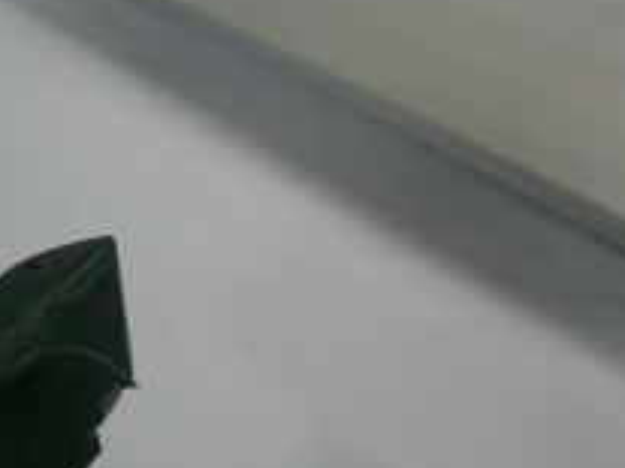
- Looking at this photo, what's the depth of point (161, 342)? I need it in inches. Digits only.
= 9.1
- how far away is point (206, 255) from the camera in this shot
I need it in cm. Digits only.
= 24.8
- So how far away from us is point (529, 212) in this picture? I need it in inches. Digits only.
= 9.3
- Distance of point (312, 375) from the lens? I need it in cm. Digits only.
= 21.4
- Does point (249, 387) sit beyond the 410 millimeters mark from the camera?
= No.
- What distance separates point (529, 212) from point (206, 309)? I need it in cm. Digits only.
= 12.1
